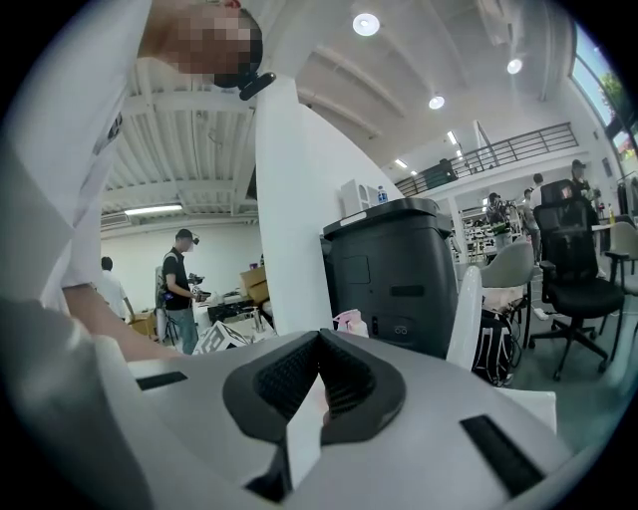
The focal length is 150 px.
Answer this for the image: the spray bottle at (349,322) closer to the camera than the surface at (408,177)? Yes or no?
yes

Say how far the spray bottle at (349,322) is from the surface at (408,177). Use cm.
approx. 630 cm

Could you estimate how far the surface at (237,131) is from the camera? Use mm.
approx. 1380 mm

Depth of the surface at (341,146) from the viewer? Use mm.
approx. 2206 mm

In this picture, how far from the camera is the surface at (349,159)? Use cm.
approx. 226 cm

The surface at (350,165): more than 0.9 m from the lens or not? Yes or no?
yes

